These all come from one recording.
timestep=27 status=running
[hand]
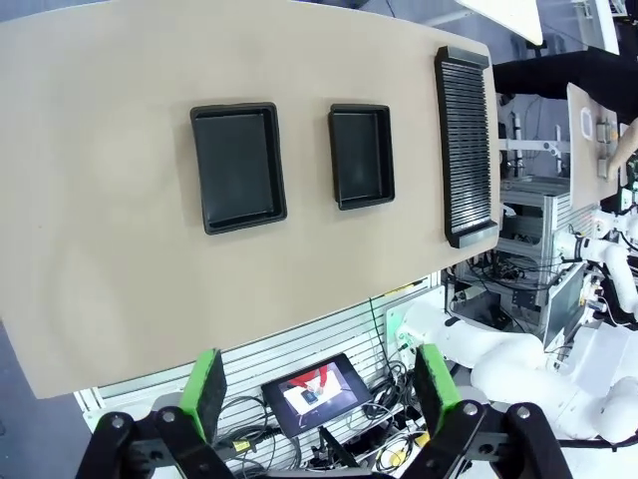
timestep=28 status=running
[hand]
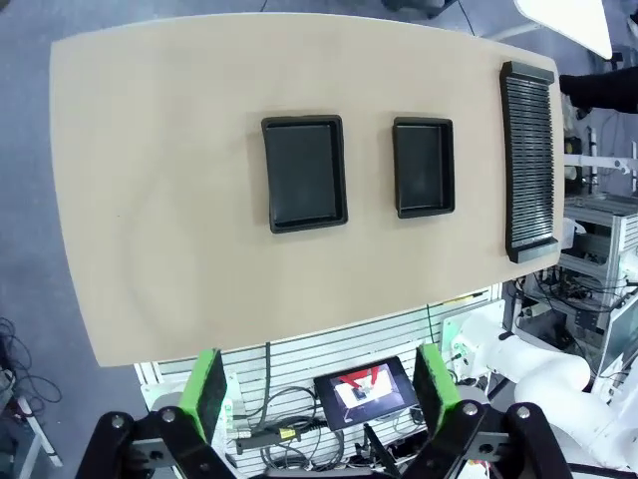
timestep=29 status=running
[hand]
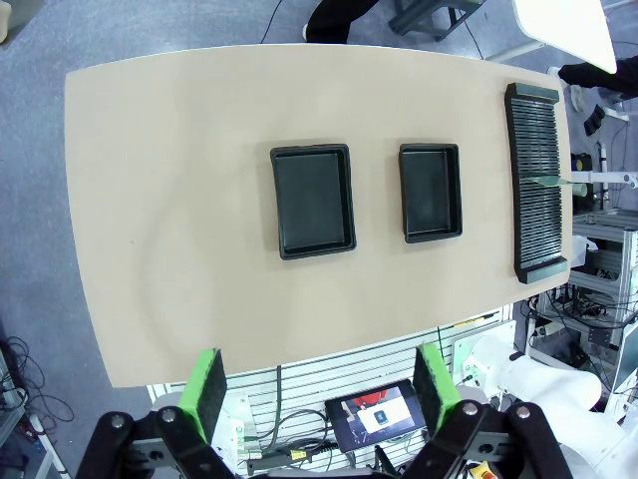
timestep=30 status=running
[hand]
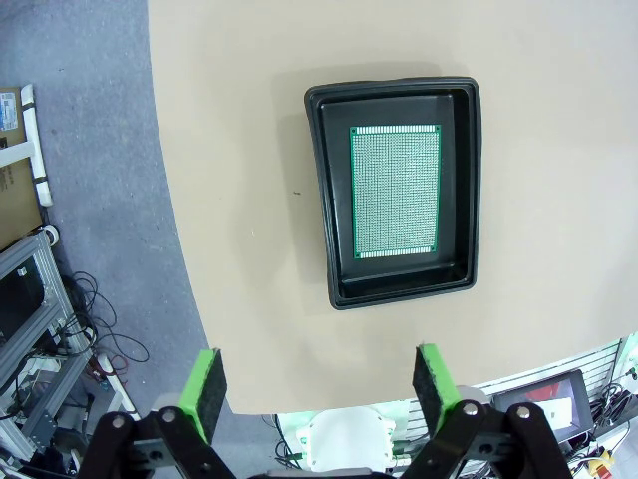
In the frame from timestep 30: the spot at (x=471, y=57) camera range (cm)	26.4
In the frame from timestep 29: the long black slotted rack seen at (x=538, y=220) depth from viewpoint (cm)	78.3
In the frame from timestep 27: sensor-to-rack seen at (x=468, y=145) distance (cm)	81.7
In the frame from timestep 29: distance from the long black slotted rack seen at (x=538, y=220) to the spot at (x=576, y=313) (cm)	153.0
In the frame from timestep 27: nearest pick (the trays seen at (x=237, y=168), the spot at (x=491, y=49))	trays seen at (x=237, y=168)
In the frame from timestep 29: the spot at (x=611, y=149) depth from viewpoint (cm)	212.7
